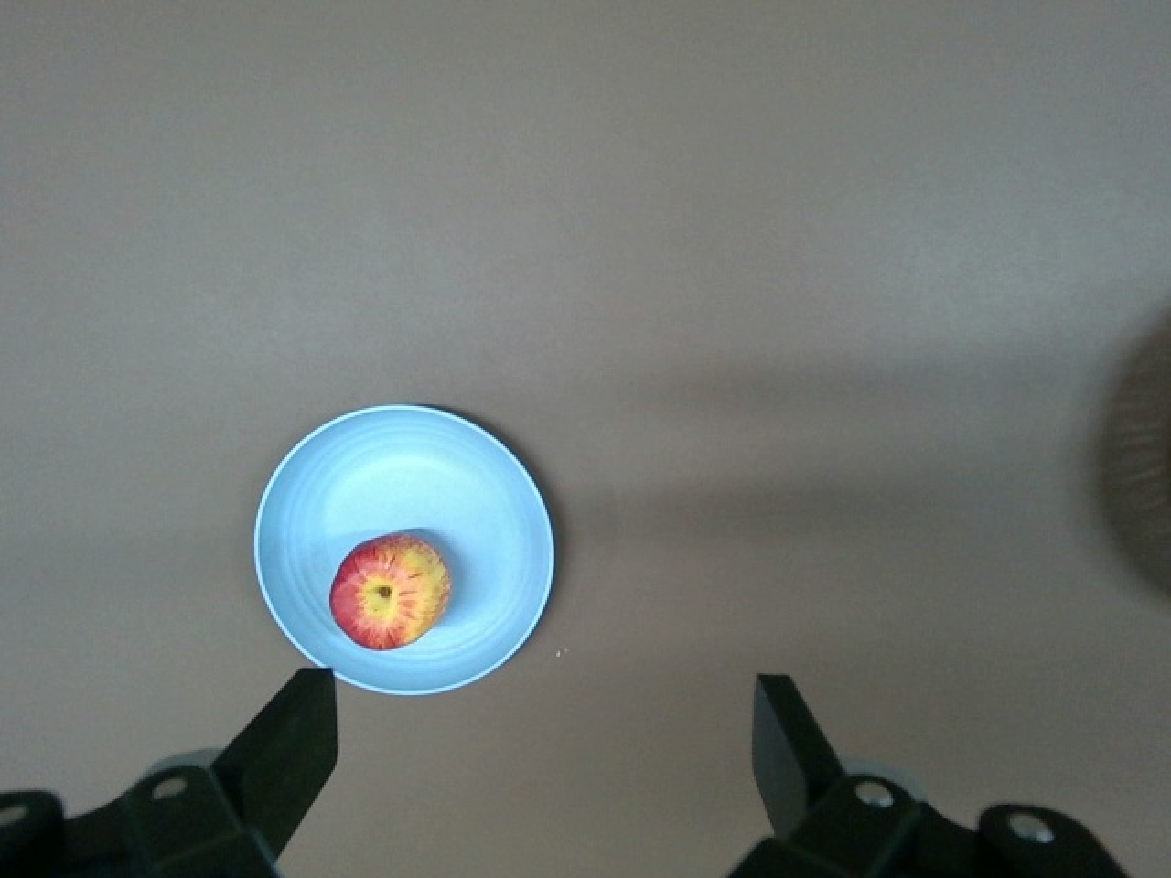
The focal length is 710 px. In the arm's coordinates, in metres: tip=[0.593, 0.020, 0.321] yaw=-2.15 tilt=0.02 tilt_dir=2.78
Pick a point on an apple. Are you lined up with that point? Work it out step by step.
Apple: at (392, 584)
Spot straight below the gripper: (575, 488)
Offset right in the picture ≈ -0.112 m
Offset up in the picture ≈ -0.047 m
Picture right, in the arm's axes = (cos(yaw), sin(yaw)) = (cos(-2.15), sin(-2.15)) = (-0.547, -0.837)
Picture up, in the arm's axes = (-sin(yaw), cos(yaw)) = (0.837, -0.547)
Move = offset right × picture right + offset up × picture up = -0.112 × (-0.547, -0.837) + (-0.047) × (0.837, -0.547) = (0.022, 0.119) m
New position = tip + move = (0.593, 0.020) + (0.022, 0.119) = (0.615, 0.139) m
Distance to move = √(0.022² + 0.119²) = 0.121 m
Lined up (within 0.02 m)? 0.121 ≥ 0.02, so no
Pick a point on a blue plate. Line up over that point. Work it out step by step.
Blue plate: at (421, 471)
Spot straight below the gripper: (575, 488)
Offset right in the picture ≈ -0.104 m
Offset up in the picture ≈ 0.015 m
Picture right, in the arm's axes = (cos(yaw), sin(yaw)) = (cos(-2.15), sin(-2.15)) = (-0.547, -0.837)
Picture up, in the arm's axes = (-sin(yaw), cos(yaw)) = (0.837, -0.547)
Move = offset right × picture right + offset up × picture up = -0.104 × (-0.547, -0.837) + 0.015 × (0.837, -0.547) = (0.069, 0.079) m
New position = tip + move = (0.593, 0.020) + (0.069, 0.079) = (0.662, 0.099) m
Distance to move = √(0.069² + 0.079²) = 0.105 m
Lined up to begin with (within 0.02 m)? 0.105 ≥ 0.02, so no
